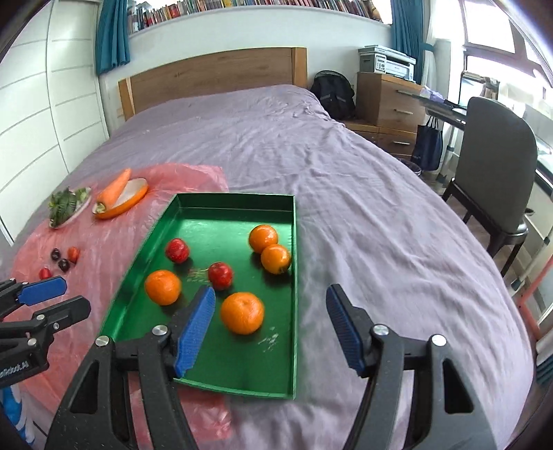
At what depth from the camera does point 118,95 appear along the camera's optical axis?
1.234 meters

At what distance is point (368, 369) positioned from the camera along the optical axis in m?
0.060

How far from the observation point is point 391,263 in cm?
25.5

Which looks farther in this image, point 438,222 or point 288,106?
point 288,106

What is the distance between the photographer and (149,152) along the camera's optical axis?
68.8 cm

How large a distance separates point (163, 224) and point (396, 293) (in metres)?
0.363

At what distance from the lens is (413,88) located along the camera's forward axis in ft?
3.417

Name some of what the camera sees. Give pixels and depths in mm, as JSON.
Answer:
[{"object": "tray", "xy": [295, 311], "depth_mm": 202}]

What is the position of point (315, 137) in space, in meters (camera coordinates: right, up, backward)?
(0.161, 0.335, -0.690)

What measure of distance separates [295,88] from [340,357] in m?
1.553

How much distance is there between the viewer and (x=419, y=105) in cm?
113.5

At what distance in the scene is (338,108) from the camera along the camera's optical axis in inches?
52.08

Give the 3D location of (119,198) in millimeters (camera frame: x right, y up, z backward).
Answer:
(-392, 86, -447)

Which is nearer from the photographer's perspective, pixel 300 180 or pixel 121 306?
pixel 121 306

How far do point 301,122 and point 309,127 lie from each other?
106 millimetres

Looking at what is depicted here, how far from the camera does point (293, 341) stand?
0.184 meters

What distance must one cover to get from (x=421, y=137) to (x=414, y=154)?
5.91 inches

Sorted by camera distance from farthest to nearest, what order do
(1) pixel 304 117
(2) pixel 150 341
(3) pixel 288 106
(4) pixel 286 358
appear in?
(3) pixel 288 106
(1) pixel 304 117
(4) pixel 286 358
(2) pixel 150 341
